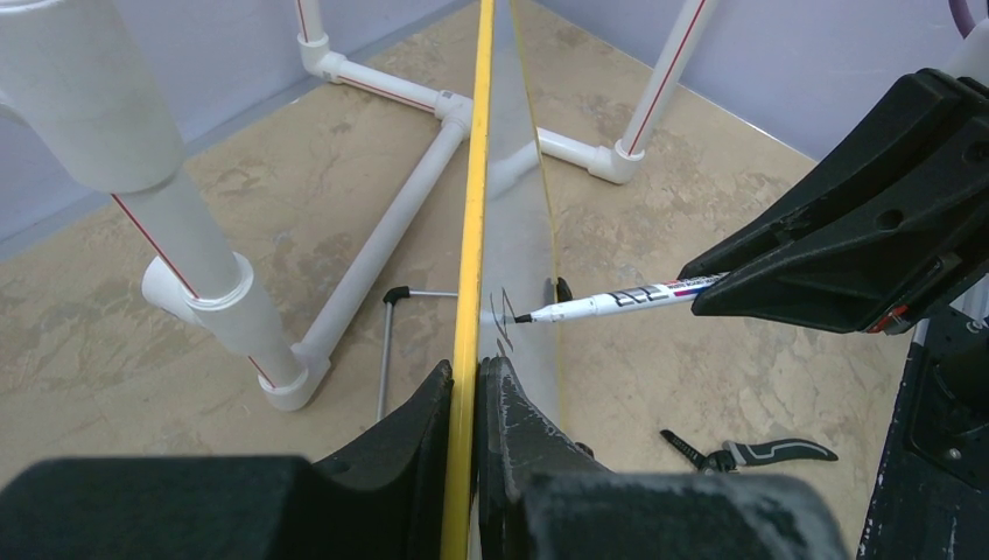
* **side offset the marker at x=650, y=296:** 7.2 cm to the right
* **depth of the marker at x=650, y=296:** 21.7 cm
